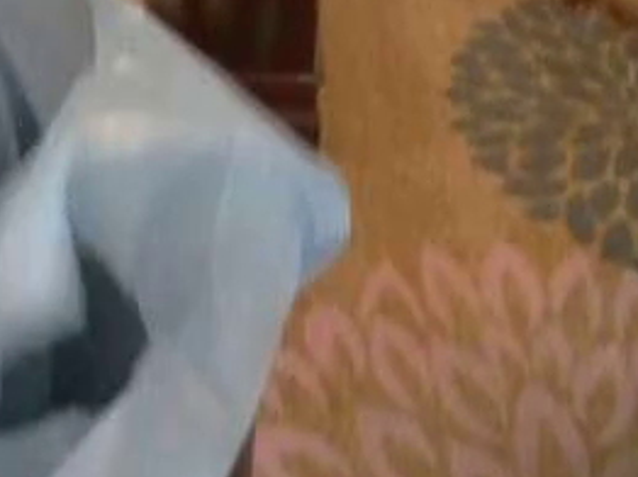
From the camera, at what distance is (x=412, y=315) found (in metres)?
0.665

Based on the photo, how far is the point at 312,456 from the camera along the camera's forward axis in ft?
1.864

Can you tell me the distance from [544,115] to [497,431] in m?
0.333

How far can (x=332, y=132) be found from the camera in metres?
0.808

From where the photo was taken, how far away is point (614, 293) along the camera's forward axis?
702 mm

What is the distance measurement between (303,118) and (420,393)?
24.5 cm

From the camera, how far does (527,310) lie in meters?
0.680

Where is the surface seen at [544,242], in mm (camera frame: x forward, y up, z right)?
(733, -5, 191)

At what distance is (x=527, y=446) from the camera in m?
0.594

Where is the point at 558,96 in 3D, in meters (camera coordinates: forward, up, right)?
(0.876, 0.105, 0.238)

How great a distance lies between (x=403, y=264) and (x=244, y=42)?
0.200 metres

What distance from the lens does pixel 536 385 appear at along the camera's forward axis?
0.631 meters

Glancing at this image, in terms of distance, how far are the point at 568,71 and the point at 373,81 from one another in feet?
0.680

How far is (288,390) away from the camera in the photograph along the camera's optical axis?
1.986 feet

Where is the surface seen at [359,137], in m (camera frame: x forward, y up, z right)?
(0.806, 0.072, 0.035)

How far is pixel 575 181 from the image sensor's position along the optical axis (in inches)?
31.22
